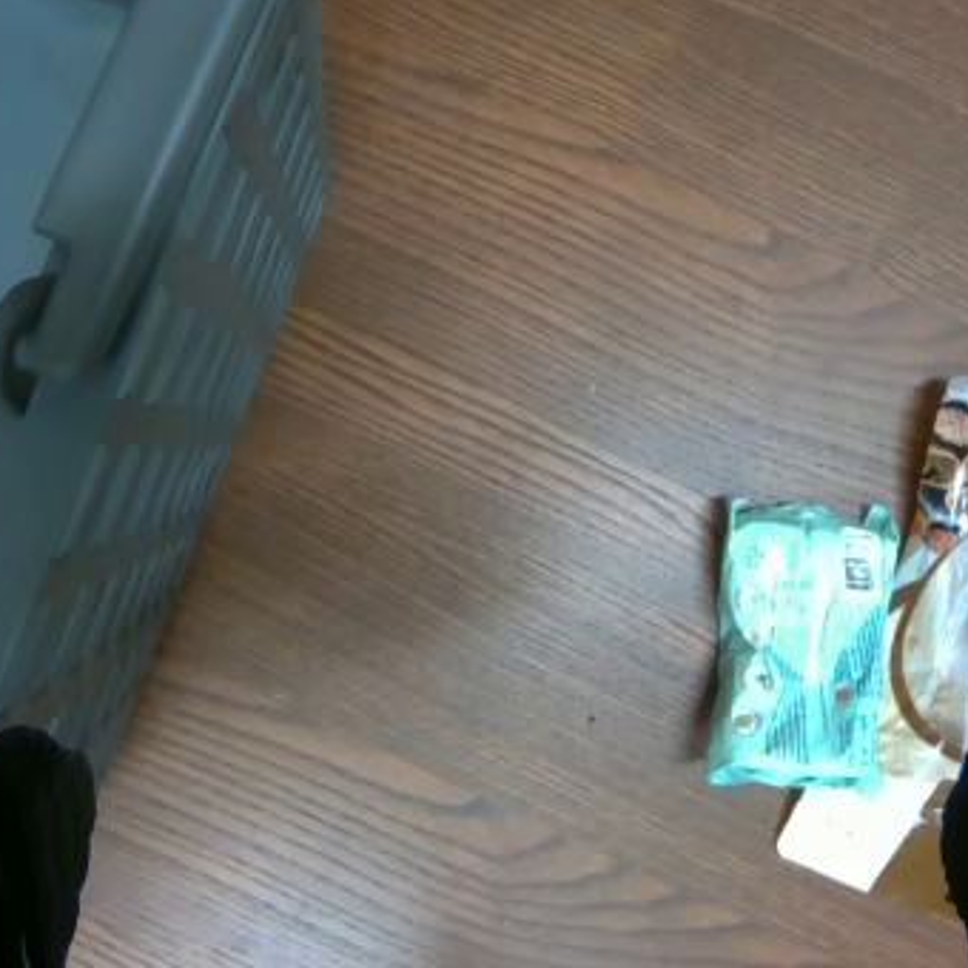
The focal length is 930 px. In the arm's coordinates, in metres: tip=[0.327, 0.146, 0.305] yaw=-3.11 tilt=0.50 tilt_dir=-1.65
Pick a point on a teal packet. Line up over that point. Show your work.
Teal packet: at (809, 559)
Going straight down, the gripper lands at: (462, 563)
Error right in the picture ≈ 0.145 m
Error up in the picture ≈ 0.003 m
Picture right, in the arm's axes = (cos(yaw), sin(yaw)) = (cos(-3.11), sin(-3.11)) = (-1.000, -0.032)
Picture up, in the arm's axes = (-sin(yaw), cos(yaw)) = (0.032, -1.000)
Move = error right · picture right + error up · picture up = 0.145 · (-1.000, -0.032) + 0.003 · (0.032, -1.000) = (-0.145, -0.008) m
Target = tip + move = (0.327, 0.146) + (-0.145, -0.008) = (0.182, 0.138) m
Distance to move = √((-0.145)² + (-0.008)²) = 0.145 m
Already lined up (within 0.02 m)? 0.145 ≥ 0.02, so no
